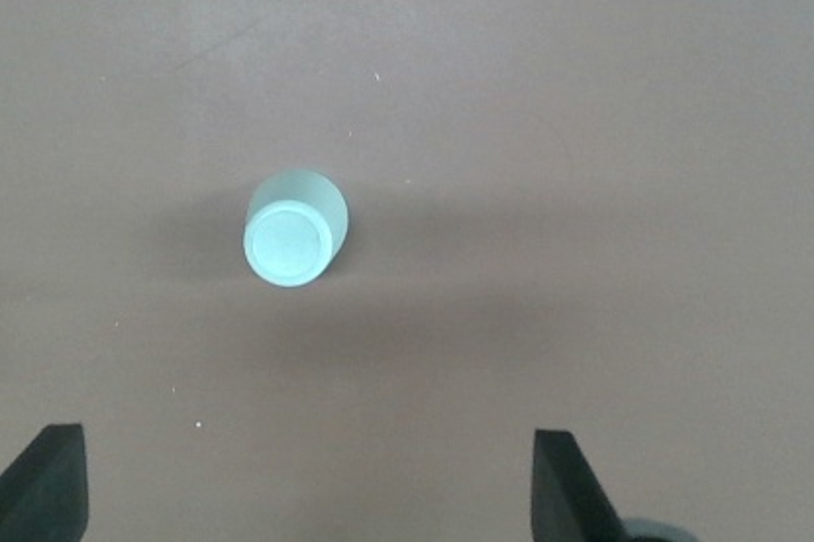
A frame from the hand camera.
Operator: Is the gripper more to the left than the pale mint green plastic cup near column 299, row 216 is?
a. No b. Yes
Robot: a.
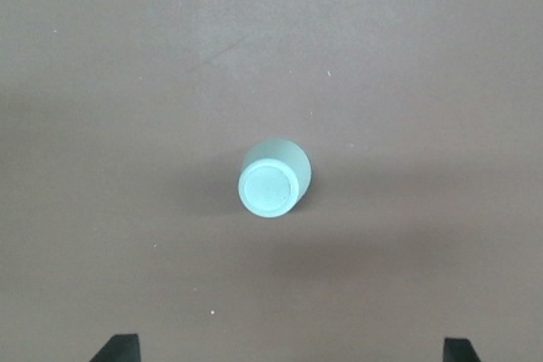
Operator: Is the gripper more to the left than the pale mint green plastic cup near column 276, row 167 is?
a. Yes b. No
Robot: b.
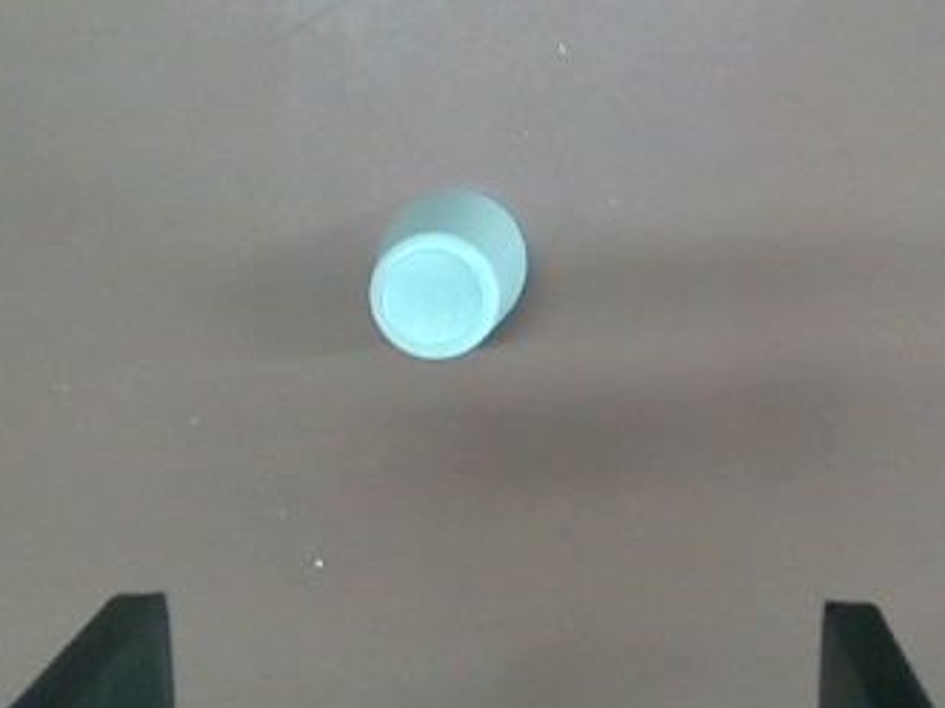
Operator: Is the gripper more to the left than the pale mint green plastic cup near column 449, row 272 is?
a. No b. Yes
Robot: a.
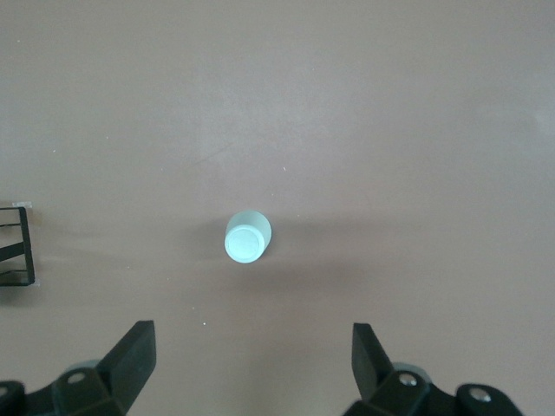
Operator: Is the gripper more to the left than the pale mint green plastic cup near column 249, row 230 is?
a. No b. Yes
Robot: a.
